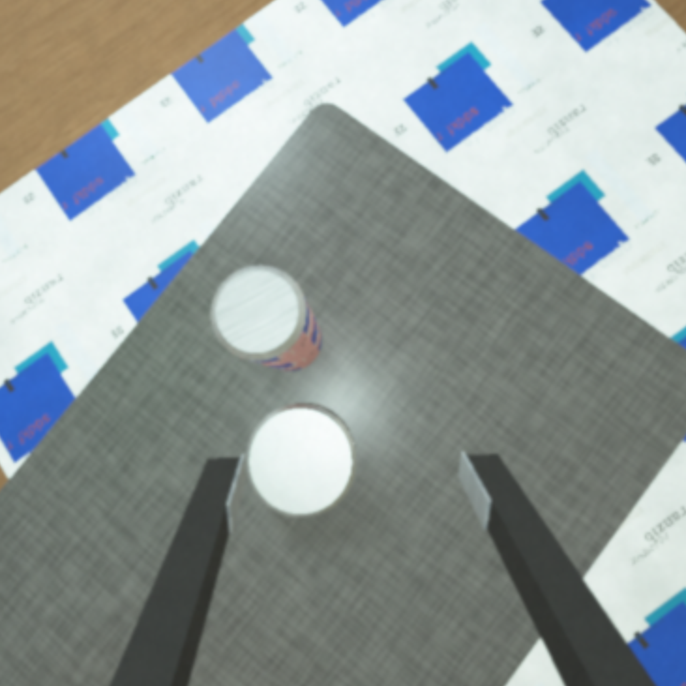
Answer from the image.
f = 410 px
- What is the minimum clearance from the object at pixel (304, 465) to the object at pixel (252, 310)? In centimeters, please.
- 2.7cm.
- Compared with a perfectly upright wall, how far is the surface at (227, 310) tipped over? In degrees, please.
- 89 deg.
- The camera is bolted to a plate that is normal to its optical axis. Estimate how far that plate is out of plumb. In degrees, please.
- 83 deg.
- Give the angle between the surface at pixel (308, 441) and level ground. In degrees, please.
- 0 deg.
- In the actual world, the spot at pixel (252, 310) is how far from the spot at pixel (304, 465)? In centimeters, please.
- 14.2cm.
